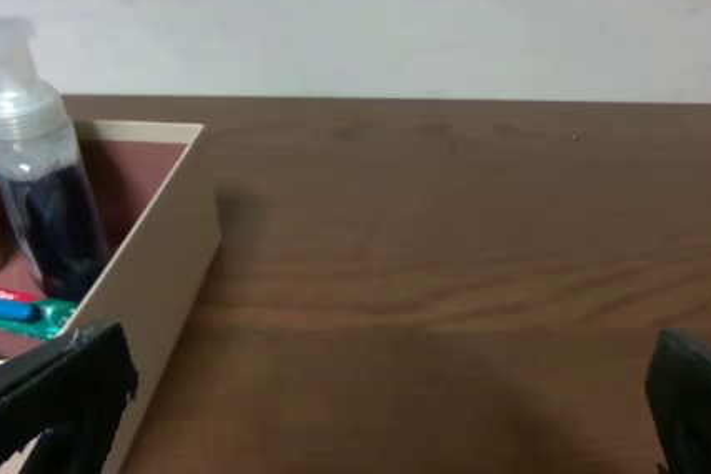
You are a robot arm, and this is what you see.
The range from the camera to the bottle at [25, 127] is 282 millimetres.
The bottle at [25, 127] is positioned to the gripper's left.
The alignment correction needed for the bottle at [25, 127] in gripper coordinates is 188 millimetres left and 24 millimetres down.
